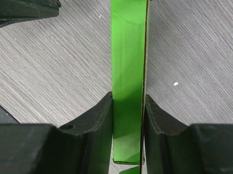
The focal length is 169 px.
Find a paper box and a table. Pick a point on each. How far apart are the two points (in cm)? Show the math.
Paper box: pixel (128, 51), depth ≈ 10.7 cm
Table: pixel (216, 59), depth ≈ 18.6 cm
Offset in the image plane ≈ 9.7 cm
Depth offset = 18.6 − 10.7 = 7.9 cm
Total distance = √(offset in the image plane² + depth offset²) = √(9.7² + 7.9²) = 12.5 cm
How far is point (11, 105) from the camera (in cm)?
21.5
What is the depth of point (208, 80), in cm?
19.3
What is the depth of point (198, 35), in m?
0.18
